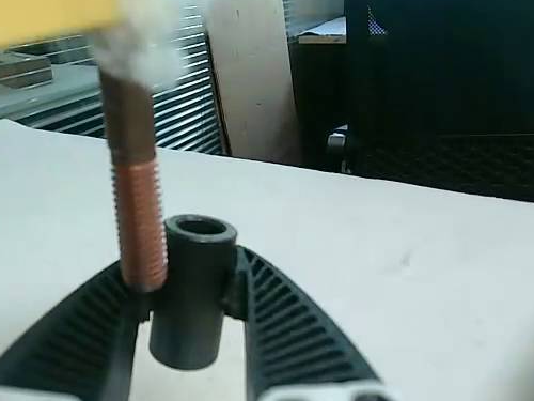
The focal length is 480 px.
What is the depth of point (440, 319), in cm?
27.1
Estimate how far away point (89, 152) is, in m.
0.567
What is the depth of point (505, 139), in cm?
67.5
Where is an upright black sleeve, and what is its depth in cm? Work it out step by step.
Pixel: (192, 292)
Edge pixels: (177, 369), (206, 217)
Size in pixels = sqrt((206 - 177)**2 + (369 - 217)**2) = 155 px
Real size ~ 4.0 cm
Distance = focal length * real size / size in pixels = 480 * 4.0 / 155 = 12.4 cm
